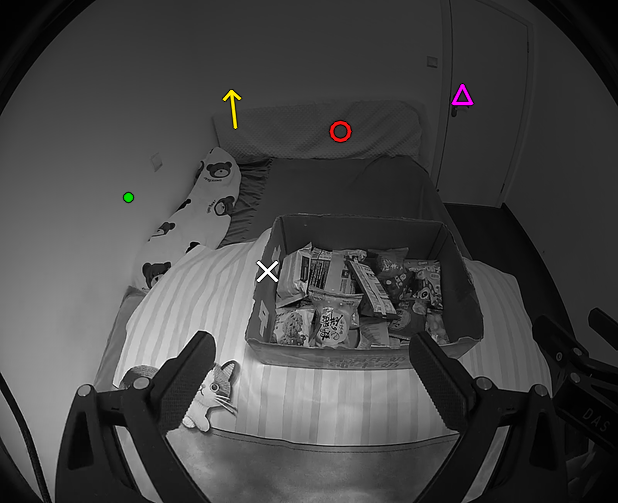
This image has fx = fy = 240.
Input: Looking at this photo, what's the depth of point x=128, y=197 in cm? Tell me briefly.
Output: Close to 83.7 cm.
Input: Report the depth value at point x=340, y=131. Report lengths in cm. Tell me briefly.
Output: 153.4 cm from the camera.
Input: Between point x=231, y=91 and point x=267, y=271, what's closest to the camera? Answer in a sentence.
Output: That's point x=267, y=271.
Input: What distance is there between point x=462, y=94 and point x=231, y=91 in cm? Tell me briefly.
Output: About 179.8 cm apart.
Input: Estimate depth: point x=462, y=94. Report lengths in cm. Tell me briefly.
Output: 120.7 cm or so.
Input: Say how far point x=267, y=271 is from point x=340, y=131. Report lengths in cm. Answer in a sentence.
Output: That's roughly 151.2 cm.
